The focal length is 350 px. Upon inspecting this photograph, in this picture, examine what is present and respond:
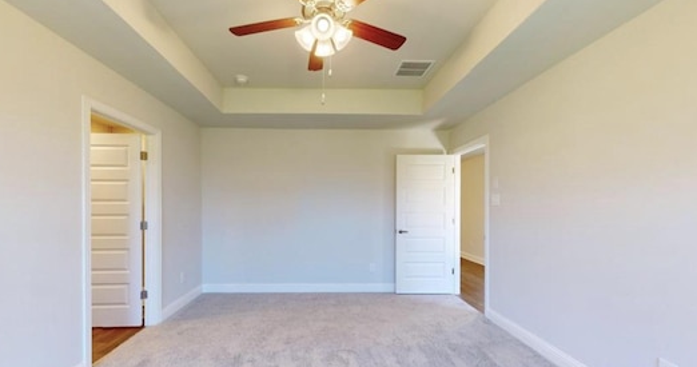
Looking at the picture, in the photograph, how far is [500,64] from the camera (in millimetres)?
2874

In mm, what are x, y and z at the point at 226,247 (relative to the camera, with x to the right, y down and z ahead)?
(-1771, 928, 4863)

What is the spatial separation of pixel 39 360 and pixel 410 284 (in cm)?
403

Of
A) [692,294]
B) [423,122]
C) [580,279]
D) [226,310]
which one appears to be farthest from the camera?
[423,122]

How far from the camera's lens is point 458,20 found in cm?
276

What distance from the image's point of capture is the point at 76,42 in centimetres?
228

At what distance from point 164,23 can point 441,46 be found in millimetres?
2268

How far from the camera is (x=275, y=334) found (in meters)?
3.30

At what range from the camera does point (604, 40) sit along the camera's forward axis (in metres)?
2.46

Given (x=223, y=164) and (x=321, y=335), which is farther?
(x=223, y=164)

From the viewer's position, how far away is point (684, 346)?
1923 mm

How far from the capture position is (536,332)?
3.12 meters

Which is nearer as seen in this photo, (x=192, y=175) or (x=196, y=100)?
(x=196, y=100)

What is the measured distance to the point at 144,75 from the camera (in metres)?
2.91

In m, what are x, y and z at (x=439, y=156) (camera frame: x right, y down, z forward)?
(1.26, -0.36, 4.97)

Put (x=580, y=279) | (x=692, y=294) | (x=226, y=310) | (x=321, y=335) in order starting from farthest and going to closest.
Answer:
(x=226, y=310), (x=321, y=335), (x=580, y=279), (x=692, y=294)

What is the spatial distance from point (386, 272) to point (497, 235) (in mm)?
1772

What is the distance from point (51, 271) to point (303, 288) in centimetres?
321

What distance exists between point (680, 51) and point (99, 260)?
188 inches

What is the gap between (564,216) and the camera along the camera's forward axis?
283 cm

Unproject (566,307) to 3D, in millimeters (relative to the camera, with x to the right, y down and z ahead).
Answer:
(1675, 965, 2760)

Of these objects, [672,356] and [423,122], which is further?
[423,122]

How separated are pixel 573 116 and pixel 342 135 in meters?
2.94
